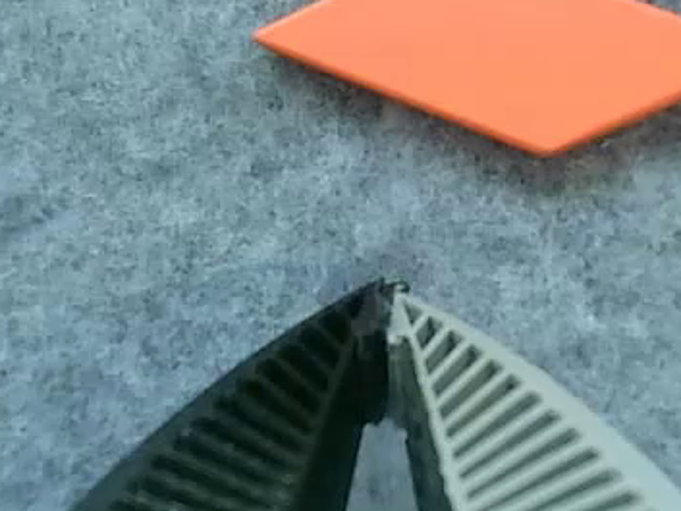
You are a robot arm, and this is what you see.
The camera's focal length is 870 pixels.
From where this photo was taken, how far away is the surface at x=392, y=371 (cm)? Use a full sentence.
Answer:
By my estimate, the surface at x=392, y=371 is 11.5 centimetres from the camera.
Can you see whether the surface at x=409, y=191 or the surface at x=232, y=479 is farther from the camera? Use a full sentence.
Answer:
Comparing the surface at x=409, y=191 with the surface at x=232, y=479, the object at greater depth is the surface at x=409, y=191.
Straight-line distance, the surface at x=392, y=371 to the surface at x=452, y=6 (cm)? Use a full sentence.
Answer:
The direct distance between the surface at x=392, y=371 and the surface at x=452, y=6 works out to 5.2 centimetres.
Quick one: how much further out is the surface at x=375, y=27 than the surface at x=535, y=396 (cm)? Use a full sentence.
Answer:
The surface at x=375, y=27 is more remote from the camera than the surface at x=535, y=396 by 2.8 centimetres.
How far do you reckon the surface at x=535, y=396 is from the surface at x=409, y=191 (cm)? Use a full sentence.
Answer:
Between the surface at x=535, y=396 and the surface at x=409, y=191, the distance is 4.6 centimetres.
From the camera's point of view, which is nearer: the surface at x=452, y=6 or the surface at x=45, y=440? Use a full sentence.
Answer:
Of the surface at x=452, y=6 and the surface at x=45, y=440, the camera is closer to the surface at x=452, y=6.
